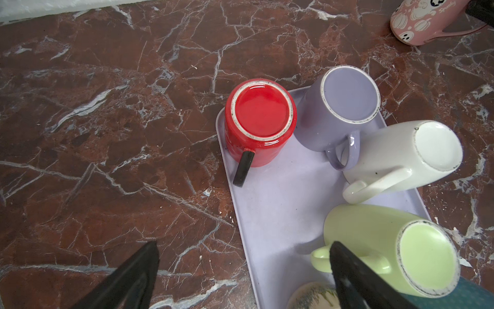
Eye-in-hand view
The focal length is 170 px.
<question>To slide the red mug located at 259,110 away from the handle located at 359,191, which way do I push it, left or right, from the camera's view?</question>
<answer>left</answer>
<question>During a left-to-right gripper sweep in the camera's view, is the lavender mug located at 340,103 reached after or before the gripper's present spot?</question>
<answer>after</answer>
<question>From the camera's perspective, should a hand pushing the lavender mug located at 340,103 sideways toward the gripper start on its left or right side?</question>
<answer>right</answer>
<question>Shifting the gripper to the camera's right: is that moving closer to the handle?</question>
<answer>yes</answer>
